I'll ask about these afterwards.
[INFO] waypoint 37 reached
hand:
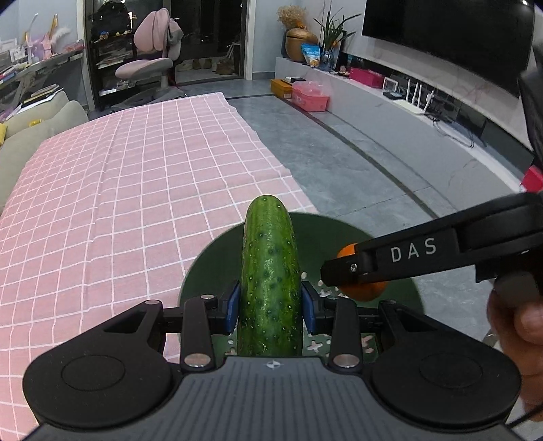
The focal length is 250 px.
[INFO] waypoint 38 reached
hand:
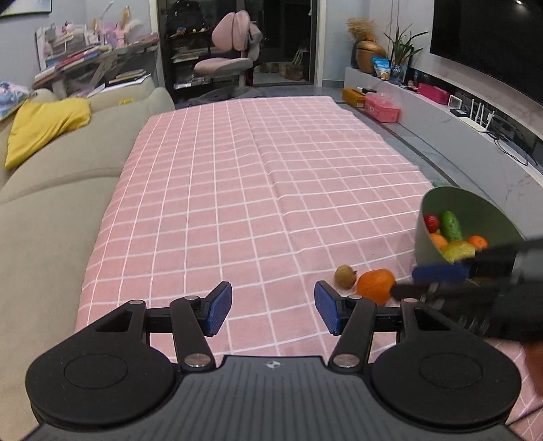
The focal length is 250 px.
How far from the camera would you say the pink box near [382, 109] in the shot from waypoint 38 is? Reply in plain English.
Close to 1.709 m.
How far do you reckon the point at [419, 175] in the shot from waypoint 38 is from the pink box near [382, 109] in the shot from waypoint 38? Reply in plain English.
About 1.571 m.
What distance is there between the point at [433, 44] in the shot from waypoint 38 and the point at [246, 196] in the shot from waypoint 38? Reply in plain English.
About 2.015 m apart.
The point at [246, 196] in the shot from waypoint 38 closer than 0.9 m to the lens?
Yes.
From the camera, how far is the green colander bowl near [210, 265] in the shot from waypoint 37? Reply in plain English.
Close to 0.212 m.
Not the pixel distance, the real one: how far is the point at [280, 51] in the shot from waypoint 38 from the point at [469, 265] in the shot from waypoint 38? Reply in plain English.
About 4.064 m apart.
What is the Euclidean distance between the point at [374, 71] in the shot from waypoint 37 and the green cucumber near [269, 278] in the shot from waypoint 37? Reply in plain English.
The distance is about 2.055 m.
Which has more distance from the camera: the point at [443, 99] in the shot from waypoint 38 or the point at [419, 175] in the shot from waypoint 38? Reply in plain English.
Looks like the point at [443, 99] in the shot from waypoint 38.
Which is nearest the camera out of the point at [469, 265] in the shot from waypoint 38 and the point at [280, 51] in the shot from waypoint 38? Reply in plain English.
The point at [469, 265] in the shot from waypoint 38 is closer.
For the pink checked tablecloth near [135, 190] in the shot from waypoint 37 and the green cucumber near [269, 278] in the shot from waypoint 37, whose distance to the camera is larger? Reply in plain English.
That's the pink checked tablecloth.
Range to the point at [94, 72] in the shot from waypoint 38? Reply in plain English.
That's 1.161 m.
